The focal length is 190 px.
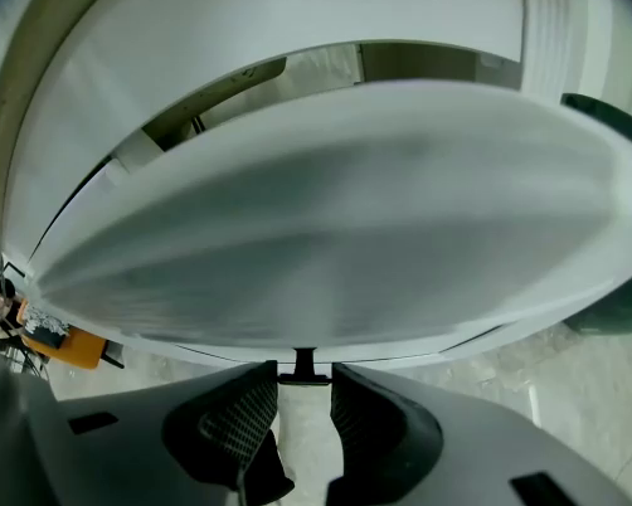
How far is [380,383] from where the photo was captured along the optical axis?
7.4cm

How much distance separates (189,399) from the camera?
5.0cm

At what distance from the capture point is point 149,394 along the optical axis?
0.146ft

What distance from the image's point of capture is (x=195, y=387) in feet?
0.193

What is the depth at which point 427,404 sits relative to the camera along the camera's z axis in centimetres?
5.3
